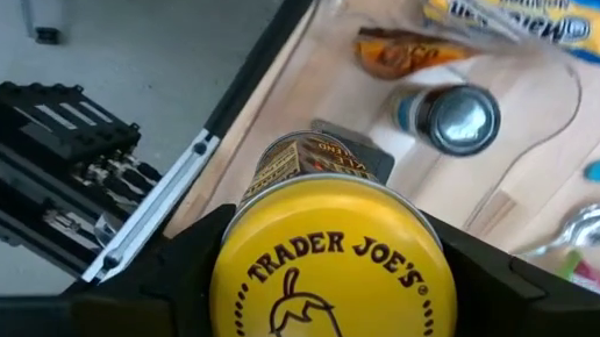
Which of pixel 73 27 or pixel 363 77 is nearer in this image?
pixel 363 77

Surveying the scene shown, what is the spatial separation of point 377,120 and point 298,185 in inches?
10.86

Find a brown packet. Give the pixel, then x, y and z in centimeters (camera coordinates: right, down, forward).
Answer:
[407,52], at (7.2, -7.8, 25.4)

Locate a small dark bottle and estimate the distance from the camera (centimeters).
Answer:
[459, 119], 22.7 centimeters

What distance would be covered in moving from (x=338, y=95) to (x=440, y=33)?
100 mm

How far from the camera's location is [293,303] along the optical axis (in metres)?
0.070

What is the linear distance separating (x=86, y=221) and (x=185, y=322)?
322 mm

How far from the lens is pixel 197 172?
328 mm

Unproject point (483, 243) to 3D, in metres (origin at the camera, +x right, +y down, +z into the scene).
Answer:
(0.039, 0.016, 0.081)

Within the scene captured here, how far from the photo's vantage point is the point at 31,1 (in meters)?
1.112

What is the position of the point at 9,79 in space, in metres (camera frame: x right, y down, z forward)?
(-0.933, -0.285, 1.161)

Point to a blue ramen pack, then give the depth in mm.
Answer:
[512,0], 271 mm

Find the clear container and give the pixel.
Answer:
(518, 122)

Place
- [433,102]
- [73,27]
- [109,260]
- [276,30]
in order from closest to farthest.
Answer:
1. [433,102]
2. [109,260]
3. [276,30]
4. [73,27]

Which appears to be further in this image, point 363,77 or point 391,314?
point 363,77

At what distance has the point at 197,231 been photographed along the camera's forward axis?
8.4cm

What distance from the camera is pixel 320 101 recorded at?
0.333 metres

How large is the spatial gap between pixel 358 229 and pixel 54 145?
372mm

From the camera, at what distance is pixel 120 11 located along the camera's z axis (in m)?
1.118

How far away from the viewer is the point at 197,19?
1122 mm

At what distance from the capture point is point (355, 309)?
0.230ft
